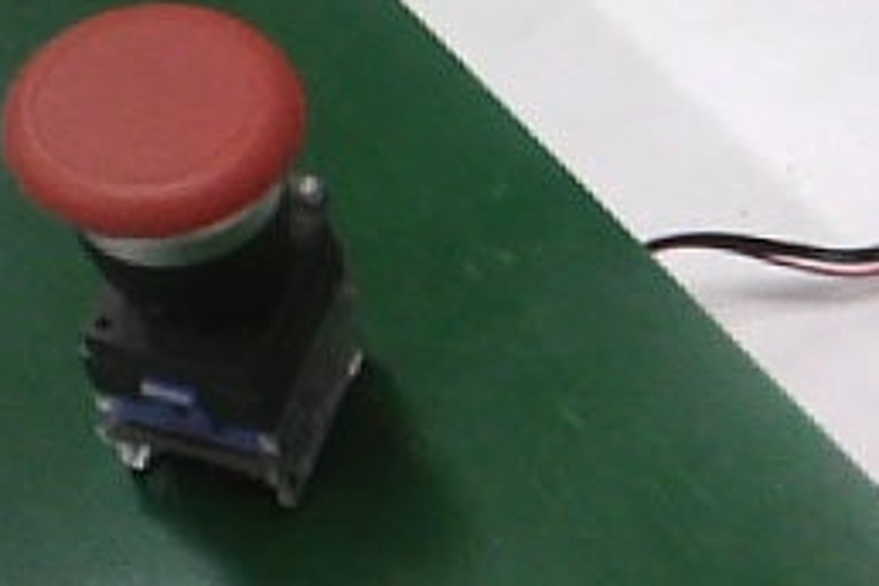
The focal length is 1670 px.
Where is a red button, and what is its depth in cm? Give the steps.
Position in the image: (158, 114)
Edge pixels: (5, 120), (304, 120)
Apparent size = 304 − 5 = 299 px
True size ≈ 3.8 cm
Distance = focal length × true size ÷ apparent size = 1670 × 3.8 ÷ 299 = 21.2 cm
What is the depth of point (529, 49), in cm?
41.4
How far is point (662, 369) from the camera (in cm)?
28.5
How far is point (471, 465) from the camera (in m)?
0.27
